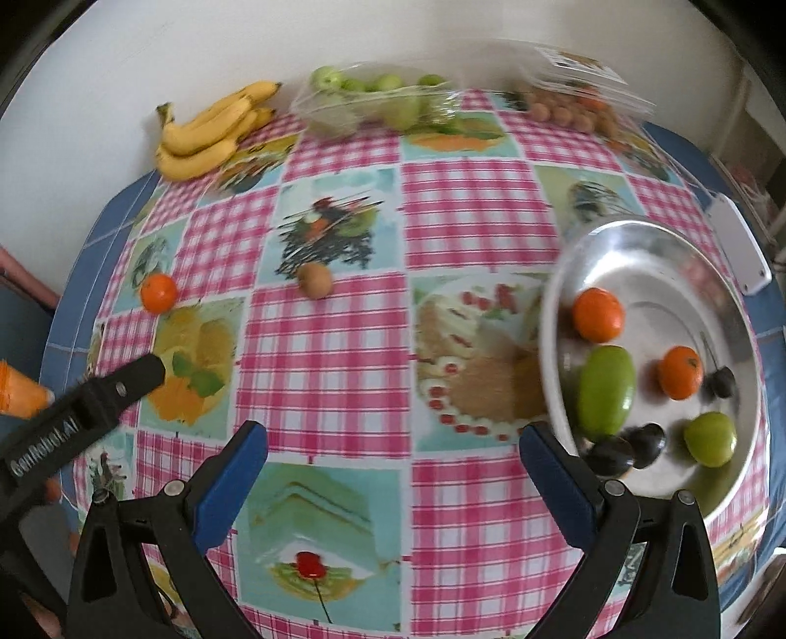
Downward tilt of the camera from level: 65°
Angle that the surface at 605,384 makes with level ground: 21°
